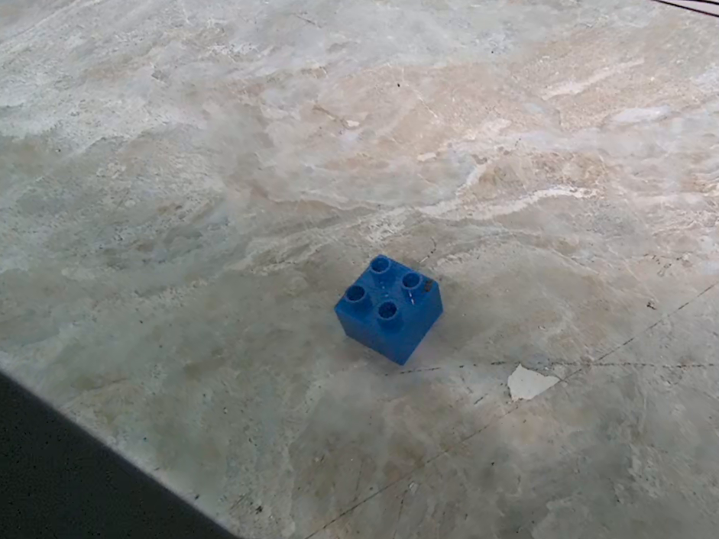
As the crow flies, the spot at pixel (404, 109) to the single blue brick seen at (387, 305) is 6.2 inches.
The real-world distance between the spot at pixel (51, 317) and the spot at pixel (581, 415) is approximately 9.4 inches.
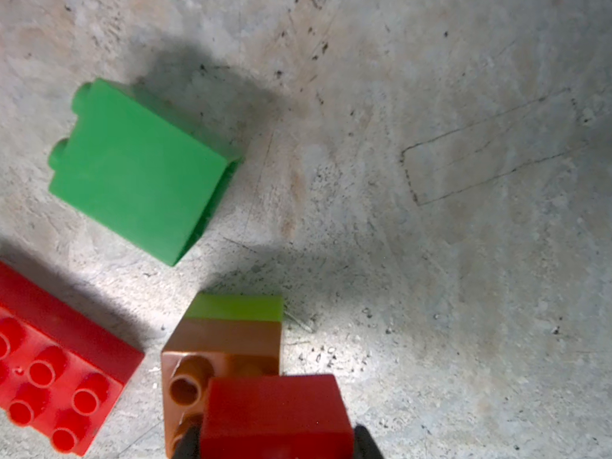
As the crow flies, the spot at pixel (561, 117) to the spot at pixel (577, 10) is 1.1 inches.
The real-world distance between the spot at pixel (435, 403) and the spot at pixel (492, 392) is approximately 0.8 inches.
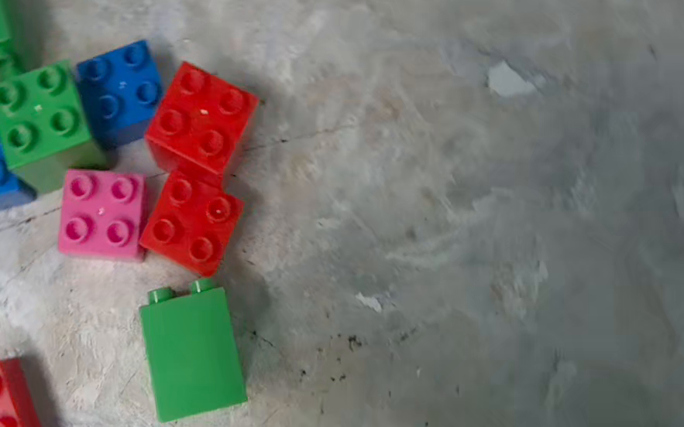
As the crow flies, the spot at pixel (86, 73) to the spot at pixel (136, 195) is 2.0 inches.
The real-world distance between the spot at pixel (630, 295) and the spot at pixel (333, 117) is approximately 5.5 inches.
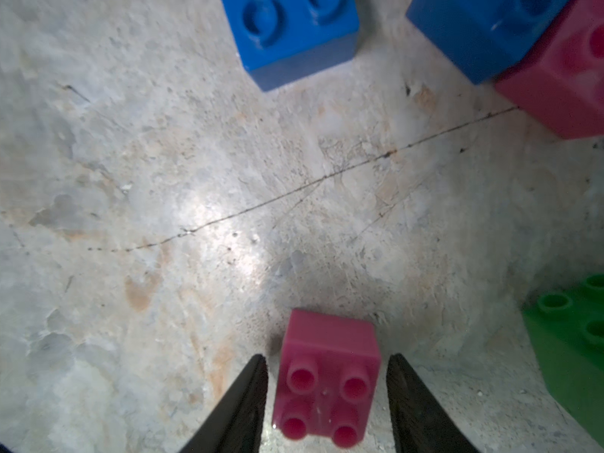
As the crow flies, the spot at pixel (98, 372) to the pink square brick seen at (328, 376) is 3.8 inches.
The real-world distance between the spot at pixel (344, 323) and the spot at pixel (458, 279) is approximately 1.8 inches.
